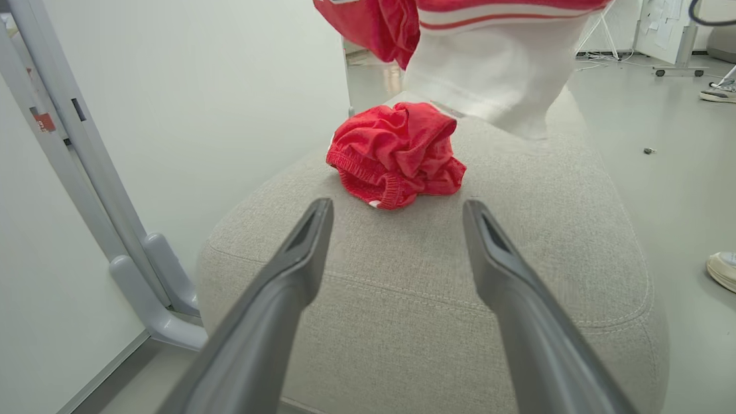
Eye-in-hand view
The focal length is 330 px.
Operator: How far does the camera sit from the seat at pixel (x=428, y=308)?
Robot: 30.3 cm
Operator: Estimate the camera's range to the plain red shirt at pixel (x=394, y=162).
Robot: 36.4 cm
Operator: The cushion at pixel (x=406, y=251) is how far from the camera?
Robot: 33.7 cm
